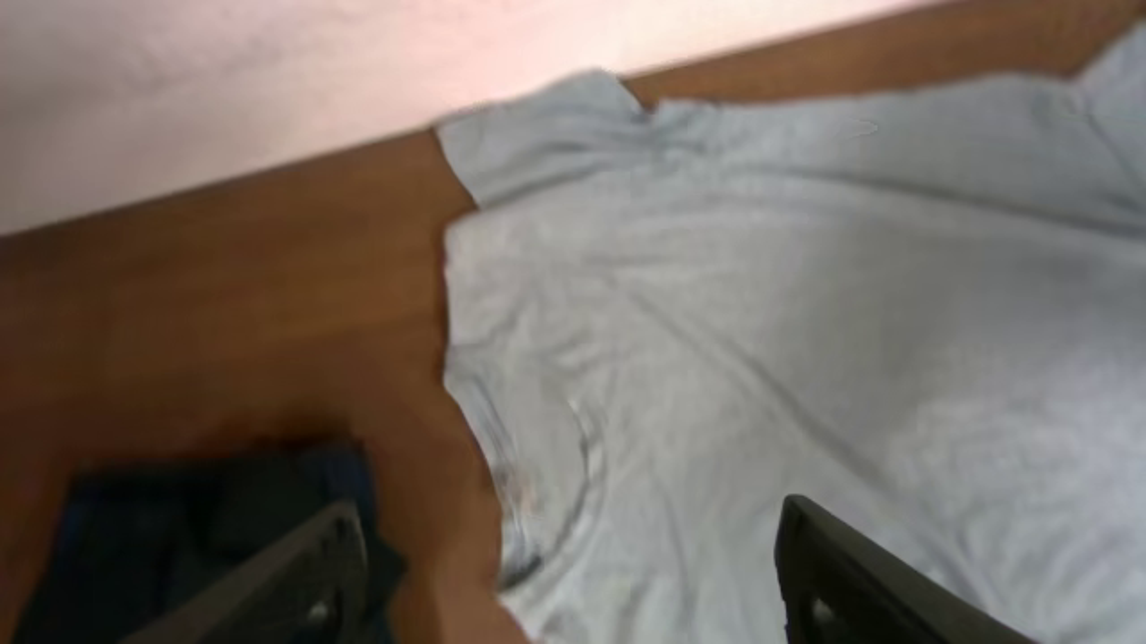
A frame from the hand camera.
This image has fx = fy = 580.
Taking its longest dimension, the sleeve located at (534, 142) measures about 0.156 meters.
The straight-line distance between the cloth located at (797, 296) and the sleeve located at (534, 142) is 0.235 meters.
